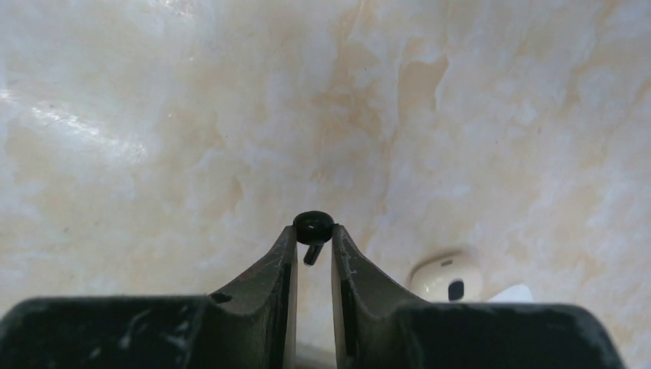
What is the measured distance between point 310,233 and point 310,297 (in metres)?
0.110

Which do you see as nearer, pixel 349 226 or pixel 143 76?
pixel 143 76

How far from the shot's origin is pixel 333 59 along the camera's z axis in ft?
0.573

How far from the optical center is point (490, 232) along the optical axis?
0.250 meters

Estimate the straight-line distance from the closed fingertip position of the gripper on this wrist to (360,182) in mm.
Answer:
68

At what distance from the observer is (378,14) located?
0.171 m

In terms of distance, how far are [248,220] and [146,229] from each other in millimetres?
58

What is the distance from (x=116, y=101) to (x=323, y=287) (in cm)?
16.9

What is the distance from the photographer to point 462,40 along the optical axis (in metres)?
0.186

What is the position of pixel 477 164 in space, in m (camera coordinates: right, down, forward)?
(0.102, -0.015, 0.222)

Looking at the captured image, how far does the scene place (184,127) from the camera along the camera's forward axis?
17.2 cm

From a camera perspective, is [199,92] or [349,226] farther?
[349,226]

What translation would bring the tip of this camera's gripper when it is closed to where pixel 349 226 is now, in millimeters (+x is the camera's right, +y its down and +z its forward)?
(20, 6, 70)

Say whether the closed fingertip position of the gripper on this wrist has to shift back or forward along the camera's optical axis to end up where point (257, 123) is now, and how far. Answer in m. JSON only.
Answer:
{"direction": "forward", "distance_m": 0.030}

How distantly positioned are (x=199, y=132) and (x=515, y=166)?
0.678 feet

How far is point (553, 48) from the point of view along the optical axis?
7.90 inches

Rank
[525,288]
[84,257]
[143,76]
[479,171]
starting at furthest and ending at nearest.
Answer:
[525,288]
[479,171]
[84,257]
[143,76]

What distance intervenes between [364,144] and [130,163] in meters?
0.129

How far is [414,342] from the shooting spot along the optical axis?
0.032 m

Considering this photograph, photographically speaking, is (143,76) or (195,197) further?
(195,197)

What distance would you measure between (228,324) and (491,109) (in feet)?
0.704

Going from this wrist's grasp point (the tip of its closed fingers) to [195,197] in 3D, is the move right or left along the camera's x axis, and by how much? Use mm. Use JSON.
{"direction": "left", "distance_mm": 70}

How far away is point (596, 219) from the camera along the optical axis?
27.2 centimetres

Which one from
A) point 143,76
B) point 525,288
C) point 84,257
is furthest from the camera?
point 525,288

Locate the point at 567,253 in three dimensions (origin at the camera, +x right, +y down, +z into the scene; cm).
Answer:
(20.7, 5.7, 28.0)

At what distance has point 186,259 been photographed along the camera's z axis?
7.97 inches

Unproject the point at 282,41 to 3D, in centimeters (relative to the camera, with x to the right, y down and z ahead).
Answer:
(-2.2, -7.2, 16.6)
